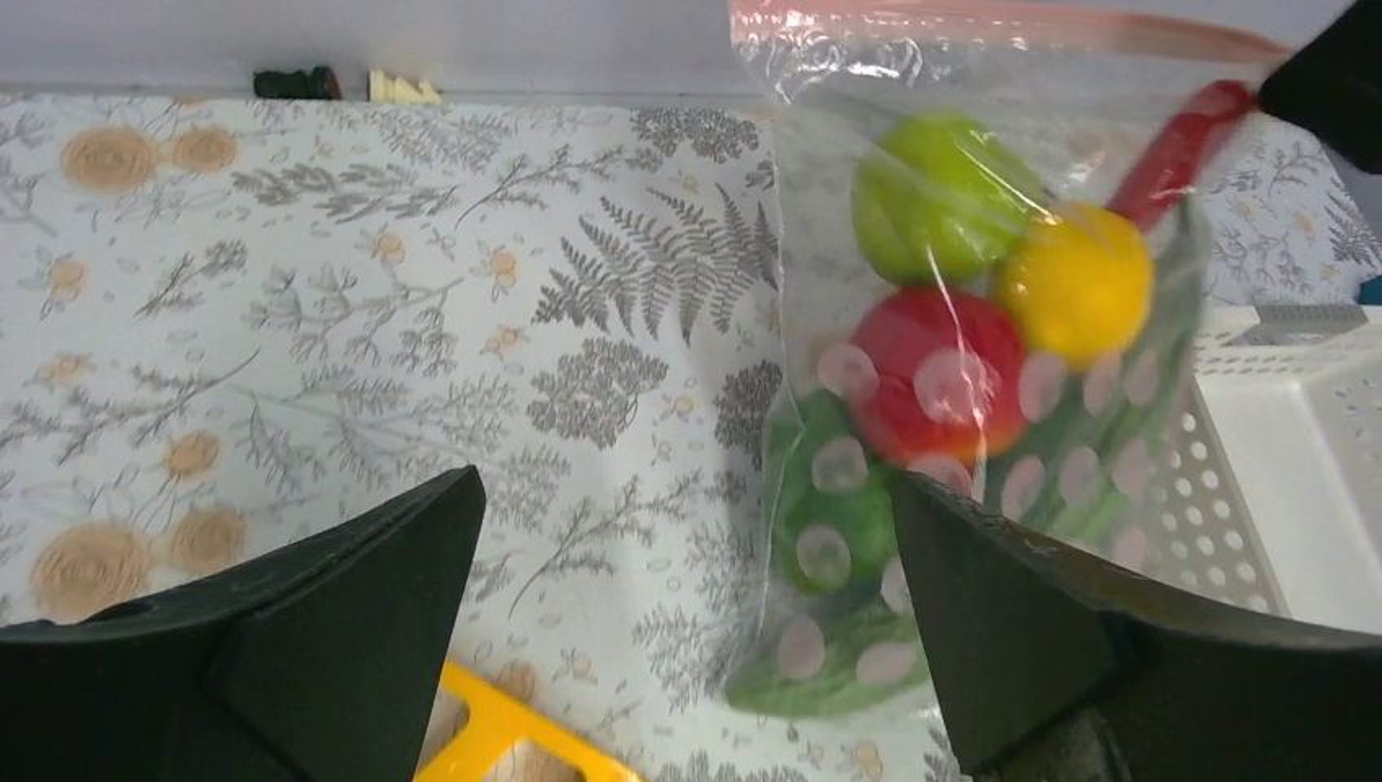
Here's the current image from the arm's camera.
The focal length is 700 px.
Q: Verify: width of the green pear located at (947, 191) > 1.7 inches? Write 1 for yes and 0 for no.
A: 1
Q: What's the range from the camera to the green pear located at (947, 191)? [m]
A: about 0.273 metres
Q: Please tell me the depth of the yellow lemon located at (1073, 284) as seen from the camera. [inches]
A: about 10.6 inches
